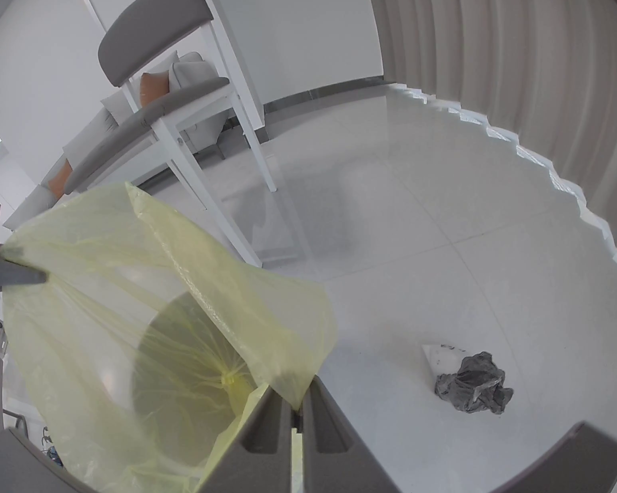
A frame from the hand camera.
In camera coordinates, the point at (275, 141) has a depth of 1.179 metres.
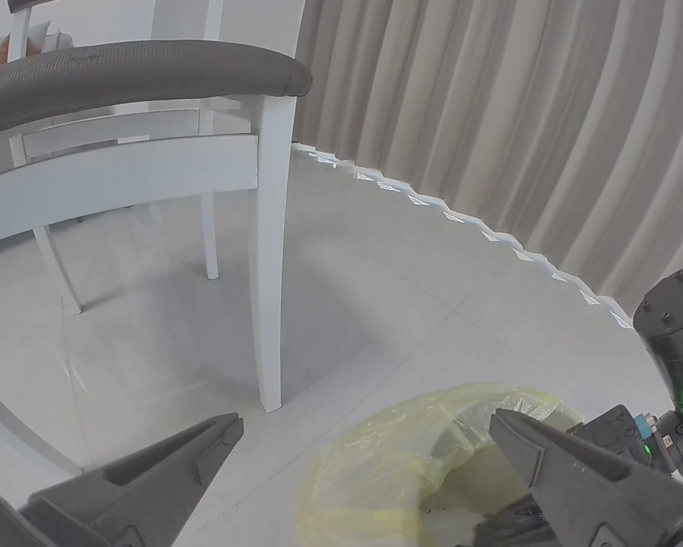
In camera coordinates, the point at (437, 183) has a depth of 1.368 metres.
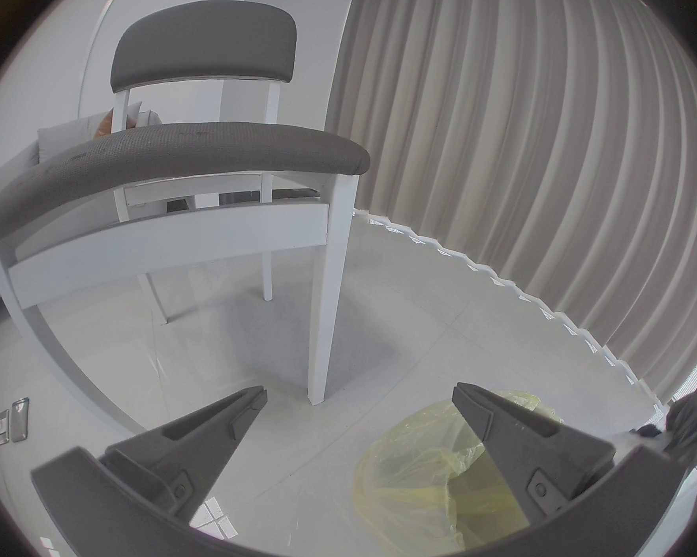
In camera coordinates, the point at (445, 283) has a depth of 0.943 metres.
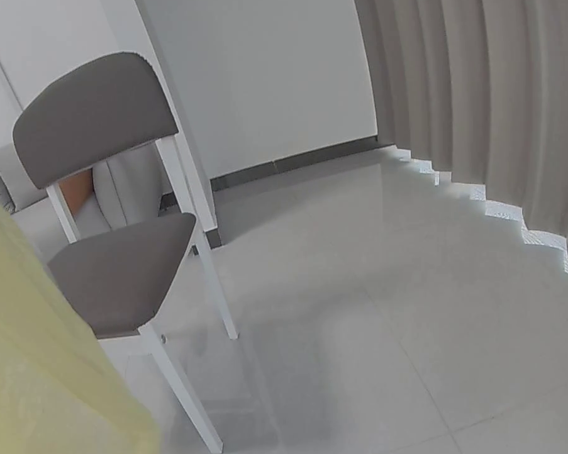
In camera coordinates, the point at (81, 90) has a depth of 0.596 metres.
